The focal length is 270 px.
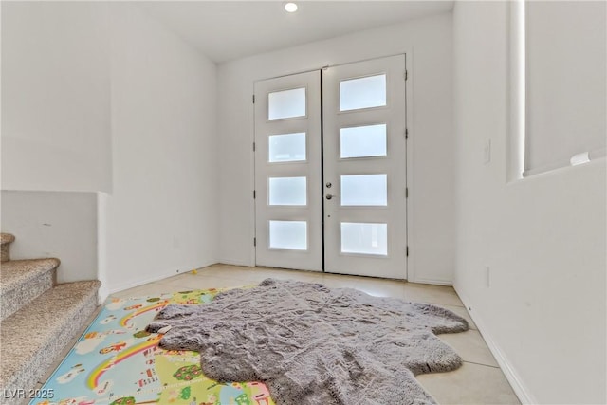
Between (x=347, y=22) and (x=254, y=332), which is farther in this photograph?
(x=347, y=22)

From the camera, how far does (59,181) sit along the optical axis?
6.97 ft

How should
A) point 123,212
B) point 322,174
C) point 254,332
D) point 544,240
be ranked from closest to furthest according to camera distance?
point 544,240
point 254,332
point 123,212
point 322,174

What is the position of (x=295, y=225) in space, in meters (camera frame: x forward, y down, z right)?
(3.20, 0.27, -0.10)

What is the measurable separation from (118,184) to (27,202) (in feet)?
2.12

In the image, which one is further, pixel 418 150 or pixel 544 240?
pixel 418 150

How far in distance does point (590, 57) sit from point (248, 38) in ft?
10.1

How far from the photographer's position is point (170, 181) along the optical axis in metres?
2.89

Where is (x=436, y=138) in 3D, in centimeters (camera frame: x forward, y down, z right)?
(260, -63, 129)

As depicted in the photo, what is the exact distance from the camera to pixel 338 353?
50.1 inches

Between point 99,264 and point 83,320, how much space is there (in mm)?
387

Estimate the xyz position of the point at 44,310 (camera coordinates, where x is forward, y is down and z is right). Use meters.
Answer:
(1.45, 0.58, -1.40)

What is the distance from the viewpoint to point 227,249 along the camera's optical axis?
3.50 metres

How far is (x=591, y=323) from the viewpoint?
2.22 feet

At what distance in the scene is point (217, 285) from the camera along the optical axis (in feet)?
8.25

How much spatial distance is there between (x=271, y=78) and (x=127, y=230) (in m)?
2.31

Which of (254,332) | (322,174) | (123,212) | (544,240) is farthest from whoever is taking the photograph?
(322,174)

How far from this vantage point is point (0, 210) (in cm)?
174

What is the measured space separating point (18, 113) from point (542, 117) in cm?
312

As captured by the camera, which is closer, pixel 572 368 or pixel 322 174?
pixel 572 368

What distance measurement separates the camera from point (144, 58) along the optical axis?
8.68 feet

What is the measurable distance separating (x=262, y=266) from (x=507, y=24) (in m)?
3.00

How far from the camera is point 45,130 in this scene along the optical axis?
2059 millimetres
